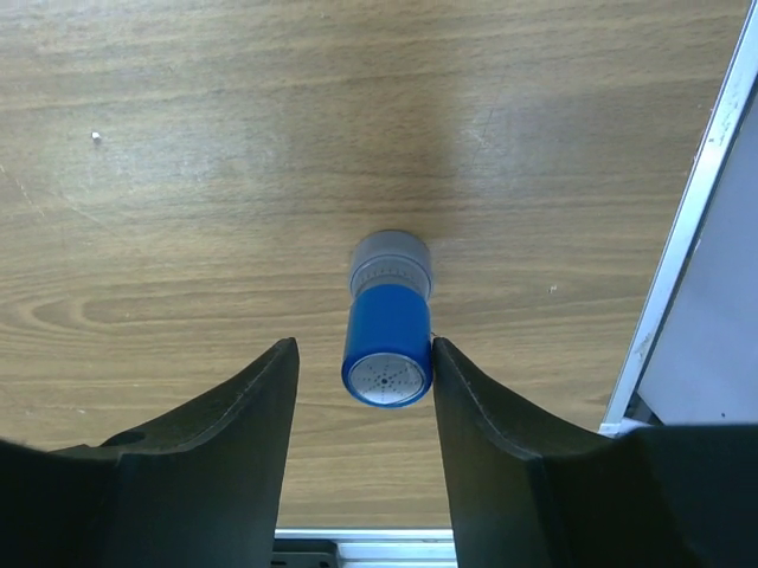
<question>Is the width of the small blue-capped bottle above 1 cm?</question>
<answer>yep</answer>
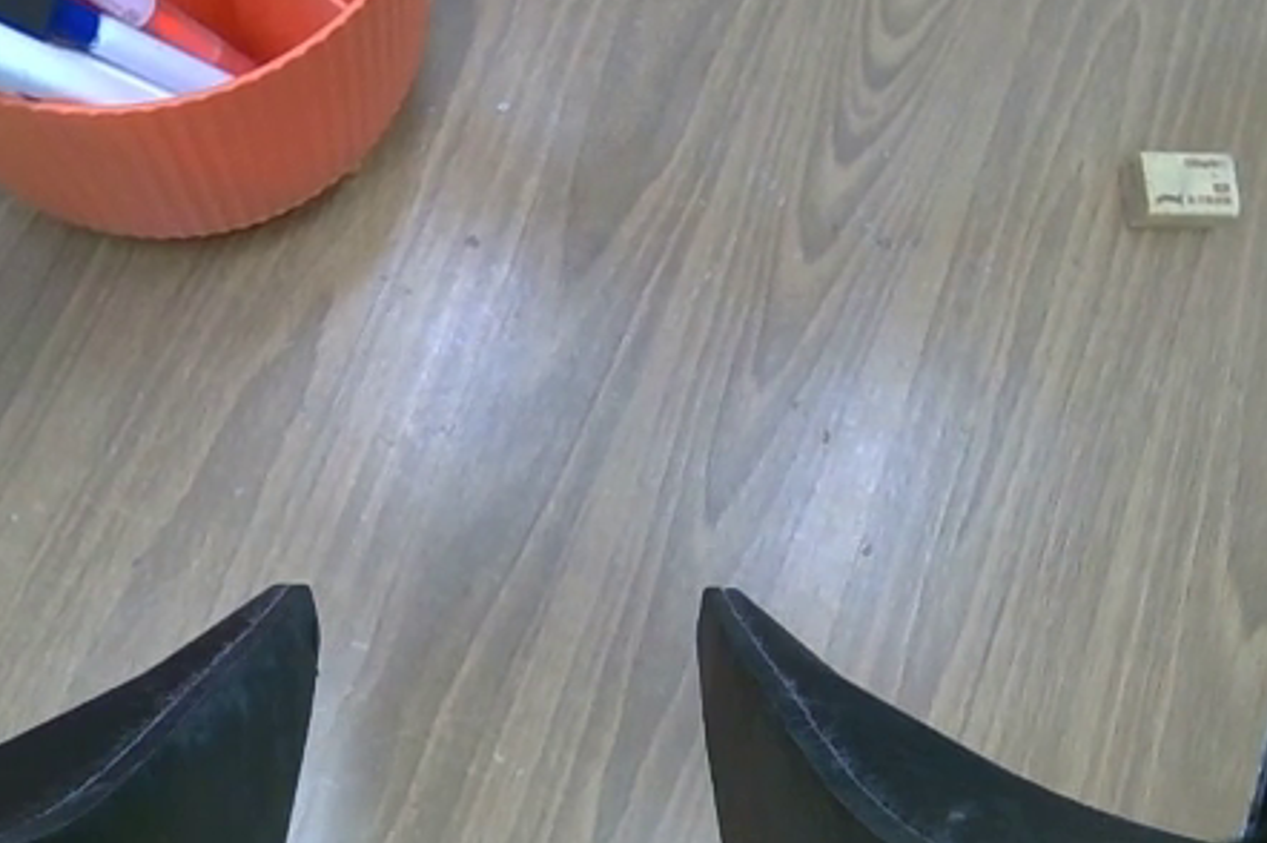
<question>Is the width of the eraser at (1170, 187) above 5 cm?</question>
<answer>nope</answer>
